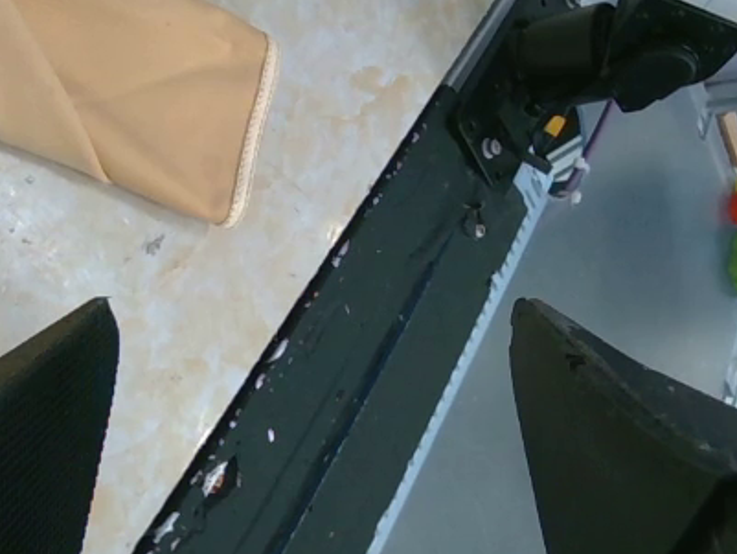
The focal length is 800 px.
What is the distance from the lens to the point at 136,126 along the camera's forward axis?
0.301 m

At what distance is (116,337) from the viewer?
0.145 meters

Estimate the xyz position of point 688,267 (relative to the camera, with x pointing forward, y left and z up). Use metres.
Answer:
(0.793, -0.309, 0.010)

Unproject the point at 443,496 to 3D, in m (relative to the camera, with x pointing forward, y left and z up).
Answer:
(0.474, -0.042, -0.126)

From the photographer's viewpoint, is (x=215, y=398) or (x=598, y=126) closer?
(x=215, y=398)

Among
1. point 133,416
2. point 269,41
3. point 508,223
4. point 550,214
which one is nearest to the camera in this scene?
point 133,416

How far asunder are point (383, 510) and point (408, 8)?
0.282 m

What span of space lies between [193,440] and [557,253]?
0.337 meters

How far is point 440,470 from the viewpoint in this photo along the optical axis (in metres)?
0.470

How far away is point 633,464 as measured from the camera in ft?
0.311

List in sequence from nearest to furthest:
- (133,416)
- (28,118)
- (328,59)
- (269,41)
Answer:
(28,118) → (133,416) → (269,41) → (328,59)

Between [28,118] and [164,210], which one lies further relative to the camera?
[164,210]

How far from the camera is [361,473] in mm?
417

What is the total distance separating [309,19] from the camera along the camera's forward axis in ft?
1.301

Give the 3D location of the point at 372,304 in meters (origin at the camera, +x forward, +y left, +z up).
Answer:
(0.431, -0.001, -0.014)

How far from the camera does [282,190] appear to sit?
1.253 feet

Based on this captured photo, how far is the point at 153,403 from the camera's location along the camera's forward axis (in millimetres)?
326

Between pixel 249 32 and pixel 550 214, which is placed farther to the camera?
pixel 550 214

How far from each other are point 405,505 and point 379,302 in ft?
0.366

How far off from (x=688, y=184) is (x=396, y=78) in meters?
0.459

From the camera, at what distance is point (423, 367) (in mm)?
459

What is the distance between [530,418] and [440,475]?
34.3 cm

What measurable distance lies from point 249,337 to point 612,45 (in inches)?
10.74
